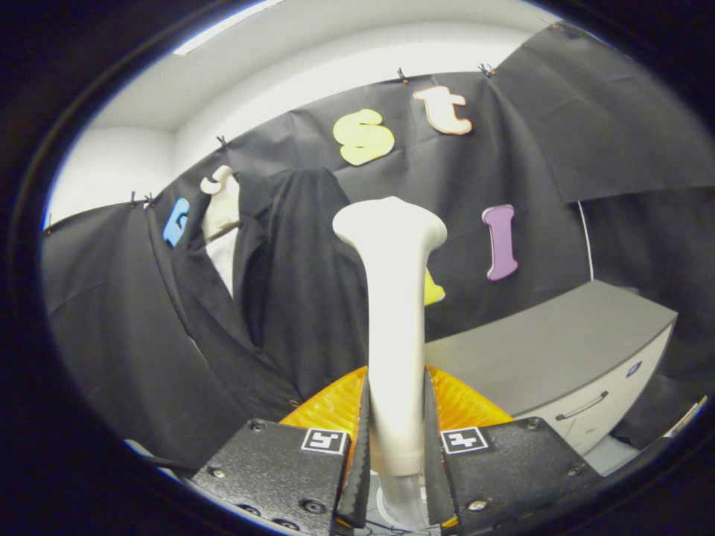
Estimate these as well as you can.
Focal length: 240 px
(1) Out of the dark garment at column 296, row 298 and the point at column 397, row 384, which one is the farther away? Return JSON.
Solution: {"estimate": "dark garment at column 296, row 298"}
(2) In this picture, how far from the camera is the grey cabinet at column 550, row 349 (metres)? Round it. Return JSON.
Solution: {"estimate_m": 0.30}
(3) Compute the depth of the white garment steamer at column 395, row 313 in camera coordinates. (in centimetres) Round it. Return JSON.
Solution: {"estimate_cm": 13}
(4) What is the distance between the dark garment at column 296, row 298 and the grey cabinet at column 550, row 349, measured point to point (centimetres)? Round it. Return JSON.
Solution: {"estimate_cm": 45}
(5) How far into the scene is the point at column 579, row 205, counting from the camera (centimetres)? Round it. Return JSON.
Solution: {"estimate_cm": 55}
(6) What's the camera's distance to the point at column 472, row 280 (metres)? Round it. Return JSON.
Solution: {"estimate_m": 0.76}
